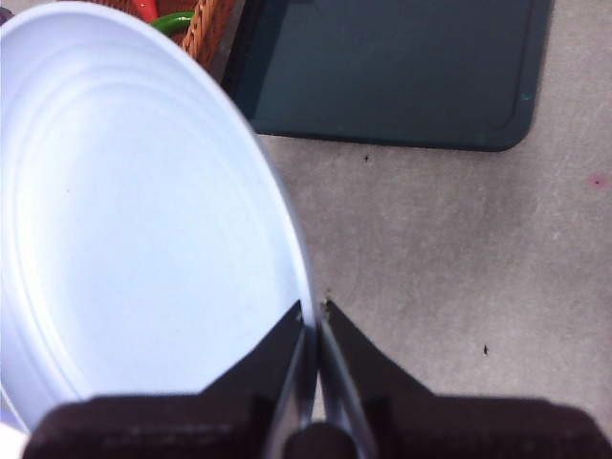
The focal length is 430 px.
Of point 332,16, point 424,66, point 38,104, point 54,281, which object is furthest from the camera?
point 332,16

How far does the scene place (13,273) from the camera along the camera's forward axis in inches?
7.94

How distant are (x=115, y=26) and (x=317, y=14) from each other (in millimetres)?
297

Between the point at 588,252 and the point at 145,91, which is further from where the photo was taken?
the point at 588,252

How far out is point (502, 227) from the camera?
11.85 inches

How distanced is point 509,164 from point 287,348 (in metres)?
0.27

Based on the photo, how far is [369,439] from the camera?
0.235 ft

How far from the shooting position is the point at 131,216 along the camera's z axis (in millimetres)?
175

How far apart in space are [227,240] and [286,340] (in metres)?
0.06

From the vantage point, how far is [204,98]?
136 mm

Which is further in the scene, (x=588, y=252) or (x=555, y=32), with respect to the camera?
(x=555, y=32)

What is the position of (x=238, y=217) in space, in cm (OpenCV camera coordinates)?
(-2.6, -0.4, 14.9)

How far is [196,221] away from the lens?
0.522 ft

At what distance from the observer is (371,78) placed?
0.36m

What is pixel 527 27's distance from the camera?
0.33 metres

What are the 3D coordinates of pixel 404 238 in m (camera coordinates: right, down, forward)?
(0.068, 0.008, 0.322)

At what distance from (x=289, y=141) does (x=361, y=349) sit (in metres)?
0.30
